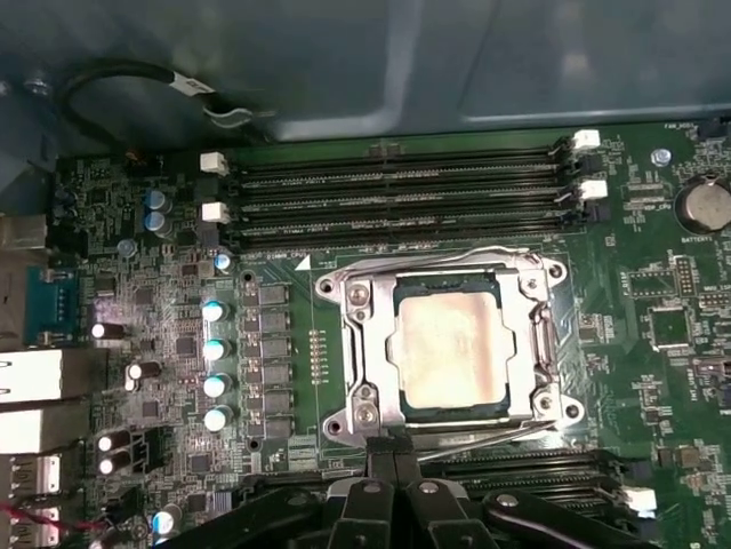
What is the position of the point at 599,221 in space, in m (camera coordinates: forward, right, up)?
(0.172, 0.090, 0.022)

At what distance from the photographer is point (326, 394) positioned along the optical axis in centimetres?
17.9

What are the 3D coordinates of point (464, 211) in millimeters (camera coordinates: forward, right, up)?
(187, 42, 28)

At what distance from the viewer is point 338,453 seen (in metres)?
0.176

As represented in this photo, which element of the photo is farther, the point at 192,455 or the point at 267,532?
the point at 192,455

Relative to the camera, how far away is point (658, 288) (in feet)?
0.611

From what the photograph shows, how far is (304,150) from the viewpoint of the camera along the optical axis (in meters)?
0.192

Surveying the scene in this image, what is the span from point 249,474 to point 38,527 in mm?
73

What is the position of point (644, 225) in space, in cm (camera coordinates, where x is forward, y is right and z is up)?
(19.0, 11.9, 2.3)

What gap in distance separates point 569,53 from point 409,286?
0.321ft

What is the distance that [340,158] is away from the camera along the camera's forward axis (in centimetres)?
18.9

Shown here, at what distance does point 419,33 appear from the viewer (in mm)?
134

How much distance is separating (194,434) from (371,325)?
0.082 meters

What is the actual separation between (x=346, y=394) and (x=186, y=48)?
0.424 feet

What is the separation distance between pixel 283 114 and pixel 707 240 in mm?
184

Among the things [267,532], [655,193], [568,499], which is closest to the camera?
[267,532]

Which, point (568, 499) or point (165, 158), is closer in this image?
point (568, 499)

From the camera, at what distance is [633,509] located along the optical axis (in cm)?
15.8

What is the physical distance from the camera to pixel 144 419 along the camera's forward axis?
0.178 meters

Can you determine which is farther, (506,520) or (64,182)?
(64,182)

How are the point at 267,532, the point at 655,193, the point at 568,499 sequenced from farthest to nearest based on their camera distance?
the point at 655,193 → the point at 568,499 → the point at 267,532

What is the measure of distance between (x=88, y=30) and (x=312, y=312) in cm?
11.6

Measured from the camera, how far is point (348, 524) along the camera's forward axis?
9.0 centimetres
